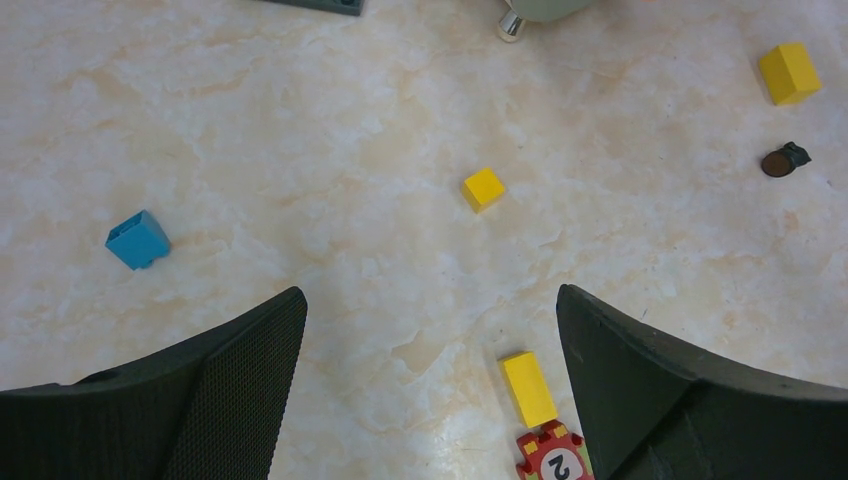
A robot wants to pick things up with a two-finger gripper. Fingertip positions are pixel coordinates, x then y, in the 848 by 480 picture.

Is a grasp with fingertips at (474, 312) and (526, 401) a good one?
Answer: No

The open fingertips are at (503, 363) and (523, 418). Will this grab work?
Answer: No

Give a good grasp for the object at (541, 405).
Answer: [[495, 398], [551, 375]]

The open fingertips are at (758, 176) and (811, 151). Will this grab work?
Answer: Yes

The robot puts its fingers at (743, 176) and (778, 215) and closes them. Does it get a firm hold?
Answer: No

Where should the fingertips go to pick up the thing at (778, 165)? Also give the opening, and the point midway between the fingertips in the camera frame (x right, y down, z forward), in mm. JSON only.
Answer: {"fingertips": [[767, 141], [799, 181]], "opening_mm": 45, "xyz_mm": [323, -72, 391]}

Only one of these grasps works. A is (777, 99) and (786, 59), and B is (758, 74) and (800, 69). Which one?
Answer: B

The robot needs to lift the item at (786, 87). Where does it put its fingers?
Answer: [[769, 43], [792, 117]]

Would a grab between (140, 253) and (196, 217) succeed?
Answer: No

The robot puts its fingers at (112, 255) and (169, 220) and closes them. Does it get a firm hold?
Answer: Yes

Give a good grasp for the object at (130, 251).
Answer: [[113, 260], [173, 222]]

